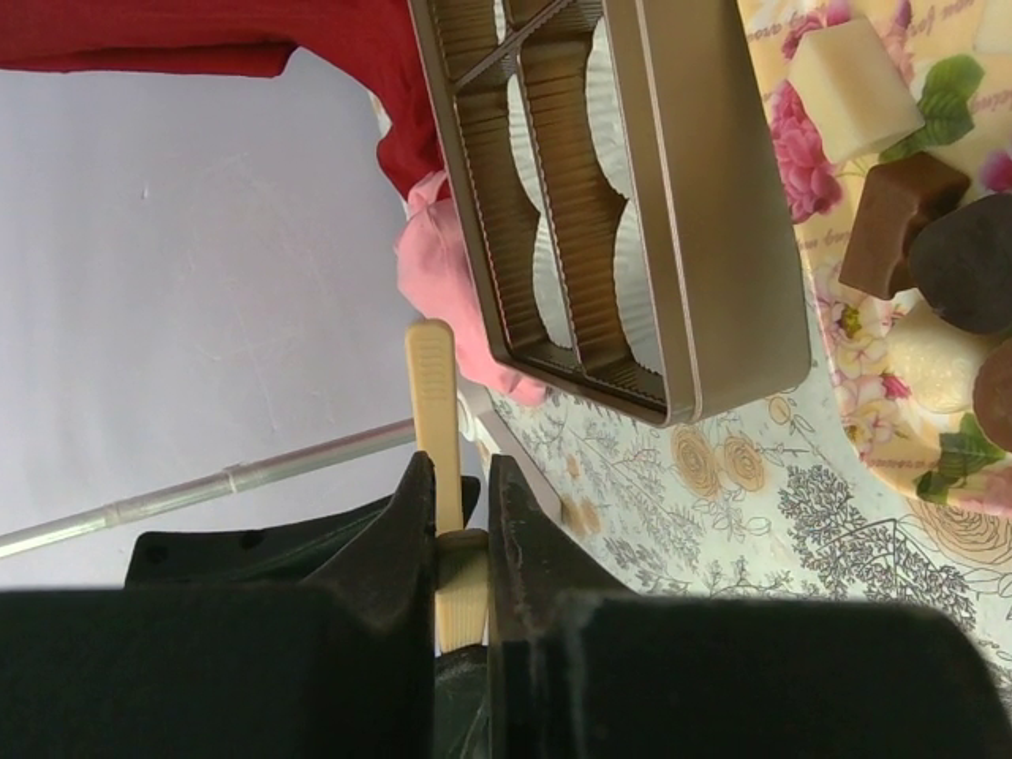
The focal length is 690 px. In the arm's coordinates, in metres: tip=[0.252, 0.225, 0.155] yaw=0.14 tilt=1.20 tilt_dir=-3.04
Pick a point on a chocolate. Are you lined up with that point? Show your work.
Chocolate: pixel (987, 252)
Going straight down, the gripper lands at: (935, 317)
Gap right in the picture ≈ 0.005 m
Gap up in the picture ≈ 0.026 m
Picture right, in the arm's axes = (cos(yaw), sin(yaw)) = (cos(0.14), sin(0.14)) = (0.990, 0.140)
Picture up, in the arm's axes = (-sin(yaw), cos(yaw)) = (-0.140, 0.990)
Move = gap right * picture right + gap up * picture up = 0.005 * (0.990, 0.140) + 0.026 * (-0.140, 0.990) = (0.001, 0.026) m
Goal = tip + move = (0.252, 0.225) + (0.001, 0.026) = (0.253, 0.251) m
Distance to move = sqrt(0.001^2 + 0.026^2) = 0.026 m
Lined up (within 0.02 m)? 0.026 >= 0.02, so no
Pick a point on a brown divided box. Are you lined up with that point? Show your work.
Brown divided box: pixel (721, 253)
Going straight down, the gripper lands at: (935, 317)
Gap right in the picture ≈ -0.065 m
Gap up in the picture ≈ -0.020 m, after correcting for the viewing angle (in raw pixels, the point is above the landing spot)
Picture right, in the arm's axes = (cos(yaw), sin(yaw)) = (cos(0.14), sin(0.14)) = (0.990, 0.140)
Picture up, in the arm's axes = (-sin(yaw), cos(yaw)) = (-0.140, 0.990)
Move = gap right * picture right + gap up * picture up = -0.065 * (0.990, 0.140) + (-0.020) * (-0.140, 0.990) = (-0.062, -0.029) m
Goal = tip + move = (0.252, 0.225) + (-0.062, -0.029) = (0.190, 0.196) m
Distance to move = sqrt((-0.062)^2 + (-0.029)^2) = 0.068 m
Lined up (within 0.02 m)? 0.068 >= 0.02, so no
